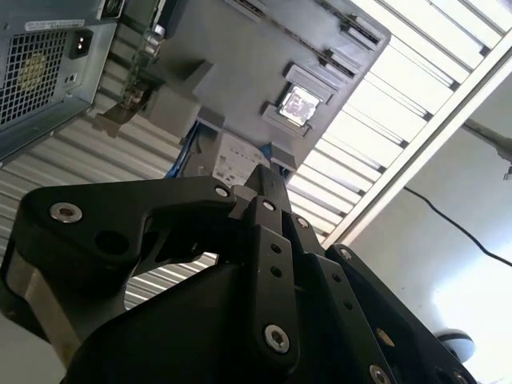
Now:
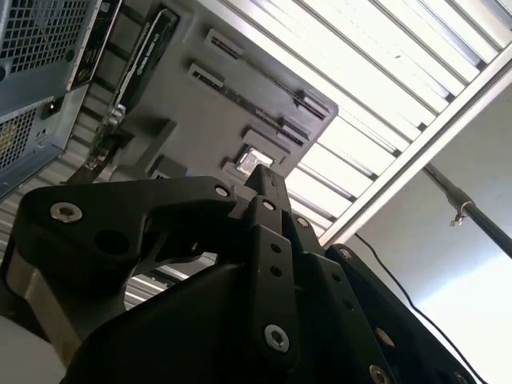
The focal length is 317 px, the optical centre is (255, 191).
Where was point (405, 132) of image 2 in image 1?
[464, 59]
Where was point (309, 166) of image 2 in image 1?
[356, 108]
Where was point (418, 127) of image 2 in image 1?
[481, 52]
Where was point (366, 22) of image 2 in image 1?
out of view
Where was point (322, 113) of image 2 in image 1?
[373, 40]
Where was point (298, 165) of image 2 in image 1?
[343, 108]
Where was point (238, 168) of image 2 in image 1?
[281, 111]
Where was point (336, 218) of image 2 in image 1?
[385, 169]
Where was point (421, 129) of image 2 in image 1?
[483, 54]
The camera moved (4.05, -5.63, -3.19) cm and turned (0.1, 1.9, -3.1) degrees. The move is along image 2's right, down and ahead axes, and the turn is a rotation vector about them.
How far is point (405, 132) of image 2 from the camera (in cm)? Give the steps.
Match in image 1: (464, 59)
Lens distortion: small
With the camera's turn undone = (464, 59) rotated by (-0.1, -1.9, 3.1) degrees = (456, 73)
Parallax in y = 73 − 132 = -59 px
Pixels from centre = 73 − 191 = -118 px
Depth = (focal length × move down − pixels from centre × move ahead) ÷ parallax = (317 × (-5.63) − (-118) × (-3.19)) ÷ (-59) = (-1784.71 − 376.42) ÷ (-59) = -2161.13 ÷ (-59) = 36.6 cm
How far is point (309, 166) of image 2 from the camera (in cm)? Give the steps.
Match in image 1: (356, 108)
Lens distortion: small
With the camera's turn undone = (356, 108) rotated by (-0.1, -1.9, 3.1) degrees = (349, 115)
Parallax in y = 115 − 166 = -51 px
Pixels from centre = 115 − 191 = -76 px
Depth = (focal length × move down − pixels from centre × move ahead) ÷ parallax = (317 × (-5.63) − (-76) × (-3.19)) ÷ (-51) = (-1784.71 − 242.44) ÷ (-51) = -2027.15 ÷ (-51) = 39.7 cm
